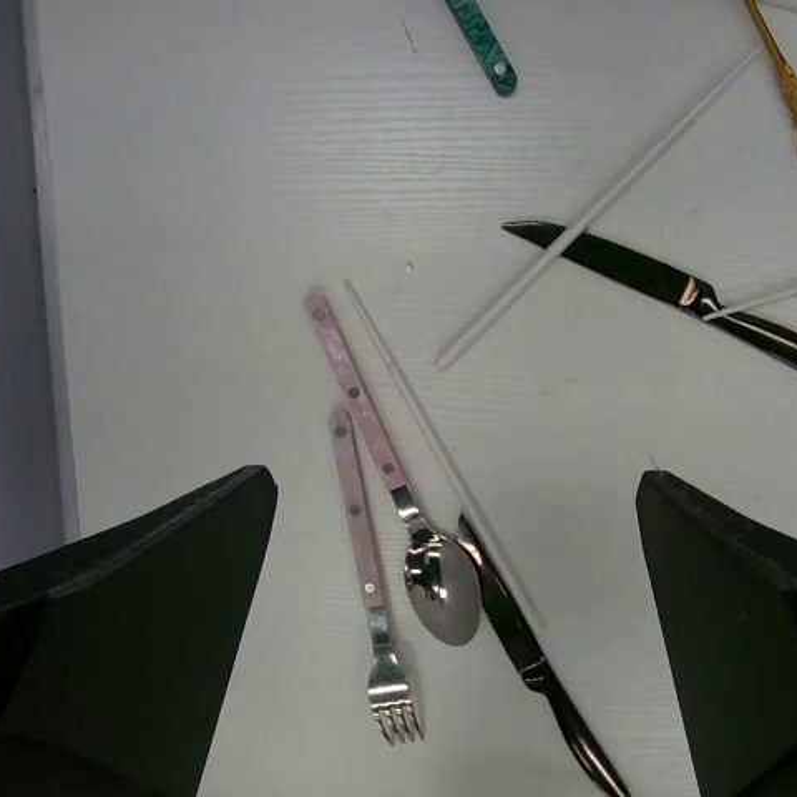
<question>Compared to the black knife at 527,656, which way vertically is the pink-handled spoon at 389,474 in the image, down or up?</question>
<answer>up</answer>
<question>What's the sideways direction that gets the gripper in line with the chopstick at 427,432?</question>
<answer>left</answer>
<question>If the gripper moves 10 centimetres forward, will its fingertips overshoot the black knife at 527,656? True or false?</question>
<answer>true</answer>
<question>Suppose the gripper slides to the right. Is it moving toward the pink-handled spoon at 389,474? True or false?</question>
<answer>false</answer>
